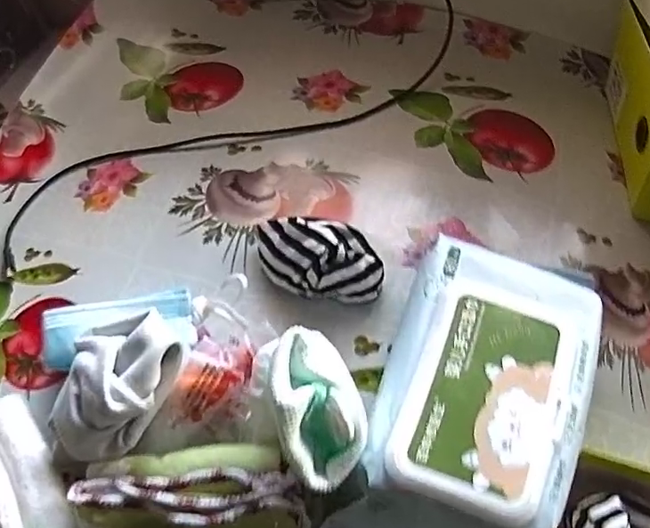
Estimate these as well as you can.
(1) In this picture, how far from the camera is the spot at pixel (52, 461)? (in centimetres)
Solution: 25.2 cm
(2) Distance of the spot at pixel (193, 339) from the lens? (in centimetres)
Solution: 27.1 cm
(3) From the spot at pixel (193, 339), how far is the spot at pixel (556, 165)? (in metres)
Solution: 0.278 m
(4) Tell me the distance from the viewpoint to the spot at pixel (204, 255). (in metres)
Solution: 0.339 m
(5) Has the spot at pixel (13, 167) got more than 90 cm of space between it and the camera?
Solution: no
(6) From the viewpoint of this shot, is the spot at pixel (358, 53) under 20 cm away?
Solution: no
